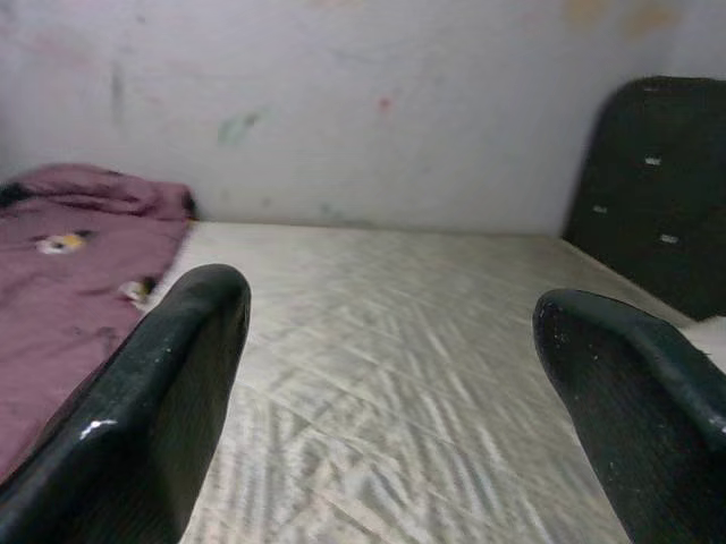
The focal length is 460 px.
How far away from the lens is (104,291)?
92.1 cm

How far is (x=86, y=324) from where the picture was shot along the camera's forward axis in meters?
0.83

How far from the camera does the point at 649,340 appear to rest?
0.233ft

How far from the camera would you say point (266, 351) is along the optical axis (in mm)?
846

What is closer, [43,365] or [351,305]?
[43,365]

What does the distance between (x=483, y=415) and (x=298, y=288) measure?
0.52 m

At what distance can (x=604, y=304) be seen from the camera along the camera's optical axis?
85mm

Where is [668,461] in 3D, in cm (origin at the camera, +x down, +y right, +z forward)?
(2.7, 4.2, 6.3)

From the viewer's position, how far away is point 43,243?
42.18 inches

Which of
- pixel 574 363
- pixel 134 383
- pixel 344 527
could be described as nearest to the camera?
pixel 134 383

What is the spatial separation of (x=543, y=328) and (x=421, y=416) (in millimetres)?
678

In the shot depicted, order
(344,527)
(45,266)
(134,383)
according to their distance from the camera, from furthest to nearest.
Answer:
(45,266), (344,527), (134,383)

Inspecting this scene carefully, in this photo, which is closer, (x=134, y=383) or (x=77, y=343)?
(x=134, y=383)

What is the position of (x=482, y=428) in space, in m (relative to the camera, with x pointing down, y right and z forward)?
(0.253, 0.185, 0.727)

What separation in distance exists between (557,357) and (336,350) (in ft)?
2.62

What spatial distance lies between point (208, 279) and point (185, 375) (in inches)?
1.06

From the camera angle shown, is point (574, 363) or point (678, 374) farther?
point (574, 363)

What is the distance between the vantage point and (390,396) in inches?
30.39

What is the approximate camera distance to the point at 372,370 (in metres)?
0.83

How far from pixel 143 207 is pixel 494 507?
1131mm

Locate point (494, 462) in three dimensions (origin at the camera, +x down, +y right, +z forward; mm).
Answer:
(282, 186, 666)

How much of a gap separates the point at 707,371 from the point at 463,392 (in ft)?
2.55

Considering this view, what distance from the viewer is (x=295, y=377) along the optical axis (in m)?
0.79
